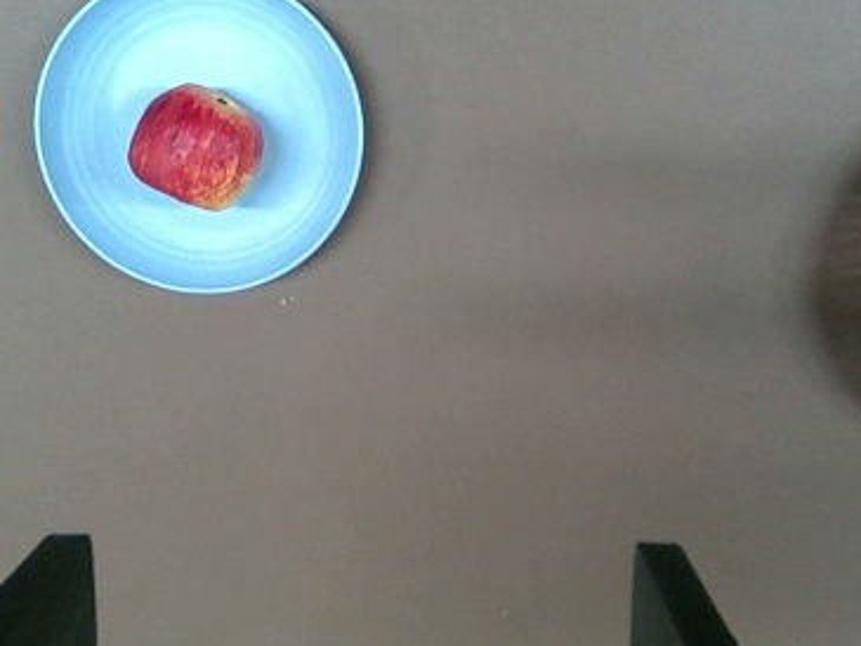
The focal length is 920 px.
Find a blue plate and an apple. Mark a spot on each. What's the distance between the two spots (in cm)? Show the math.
Blue plate: at (171, 27), depth ~ 55.5 cm
Apple: at (196, 144), depth ~ 50.7 cm
Offset in the image plane ~ 8.2 cm
Depth offset = 55.5 - 50.7 = 4.8 cm
Total distance = sqrt(offset in the image plane**2 + depth offset**2) = sqrt(8.2**2 + 4.8**2) = 9.5 cm
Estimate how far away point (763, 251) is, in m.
0.601
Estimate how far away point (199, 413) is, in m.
0.617
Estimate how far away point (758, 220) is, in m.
0.597
